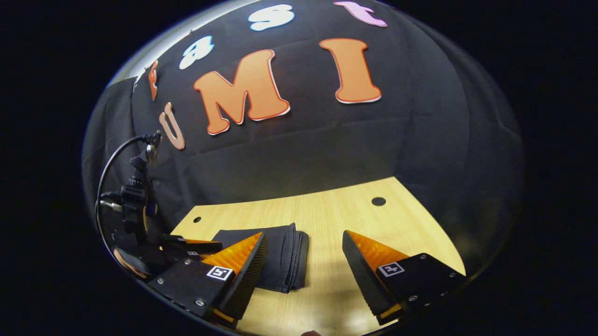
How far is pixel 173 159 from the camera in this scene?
0.646 meters

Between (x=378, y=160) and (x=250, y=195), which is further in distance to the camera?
(x=250, y=195)

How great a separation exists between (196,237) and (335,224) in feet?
2.052

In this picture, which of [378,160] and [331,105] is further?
[378,160]

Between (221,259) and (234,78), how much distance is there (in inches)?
22.69

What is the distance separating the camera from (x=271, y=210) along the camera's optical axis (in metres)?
0.635

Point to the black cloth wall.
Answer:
(303,149)

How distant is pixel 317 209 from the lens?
22.41 inches

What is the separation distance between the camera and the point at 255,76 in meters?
0.396

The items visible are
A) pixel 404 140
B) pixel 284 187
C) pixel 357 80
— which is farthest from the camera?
pixel 284 187

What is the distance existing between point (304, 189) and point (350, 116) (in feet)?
1.301

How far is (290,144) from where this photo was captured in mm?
544

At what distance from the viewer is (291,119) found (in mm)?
489

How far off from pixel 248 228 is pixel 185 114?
646mm

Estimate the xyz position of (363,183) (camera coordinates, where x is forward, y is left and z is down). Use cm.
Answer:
(62.8, -28.3, 5.8)

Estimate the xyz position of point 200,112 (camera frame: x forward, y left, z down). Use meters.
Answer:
(0.482, 0.420, -0.284)

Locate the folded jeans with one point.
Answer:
(282, 254)

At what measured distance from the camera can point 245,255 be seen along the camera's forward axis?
3.95 inches

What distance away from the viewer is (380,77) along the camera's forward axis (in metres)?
0.361
